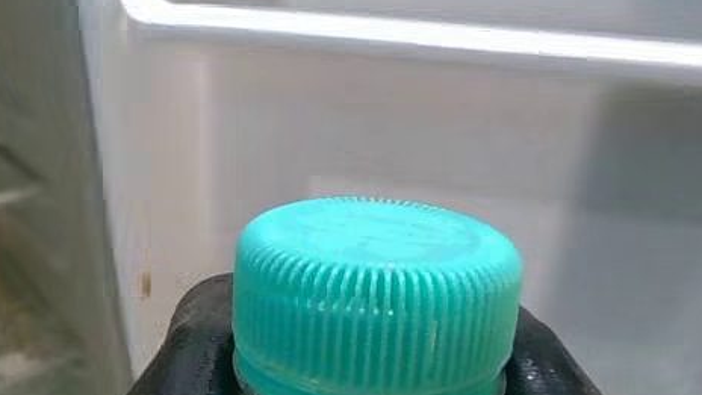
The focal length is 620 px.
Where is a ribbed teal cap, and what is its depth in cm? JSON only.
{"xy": [375, 306], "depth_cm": 5.9}
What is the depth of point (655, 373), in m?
0.35
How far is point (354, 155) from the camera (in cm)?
34.1
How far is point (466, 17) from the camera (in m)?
0.24
